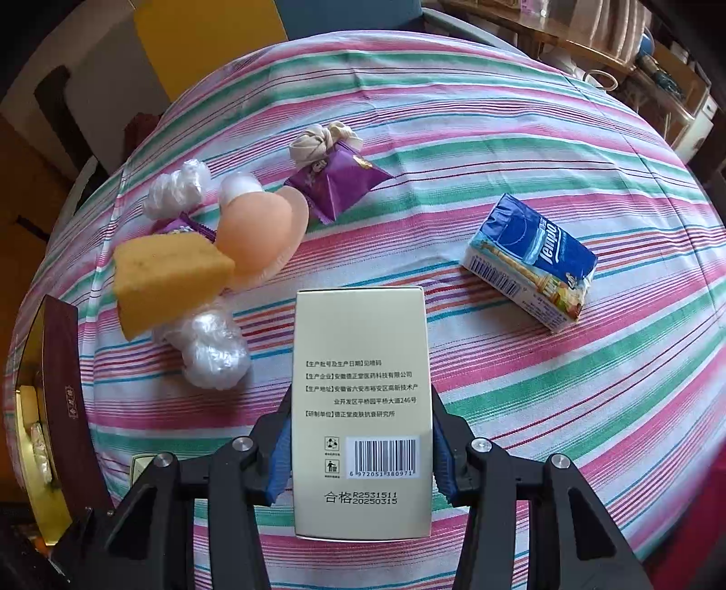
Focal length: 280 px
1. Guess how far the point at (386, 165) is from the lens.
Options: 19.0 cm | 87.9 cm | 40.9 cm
19.0 cm
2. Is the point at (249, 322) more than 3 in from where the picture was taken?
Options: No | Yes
Yes
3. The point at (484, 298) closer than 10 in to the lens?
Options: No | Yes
Yes
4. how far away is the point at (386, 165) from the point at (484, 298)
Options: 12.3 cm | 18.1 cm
12.3 cm
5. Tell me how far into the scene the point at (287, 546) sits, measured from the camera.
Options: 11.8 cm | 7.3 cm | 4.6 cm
11.8 cm
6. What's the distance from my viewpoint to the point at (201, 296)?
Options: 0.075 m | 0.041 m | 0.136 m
0.136 m
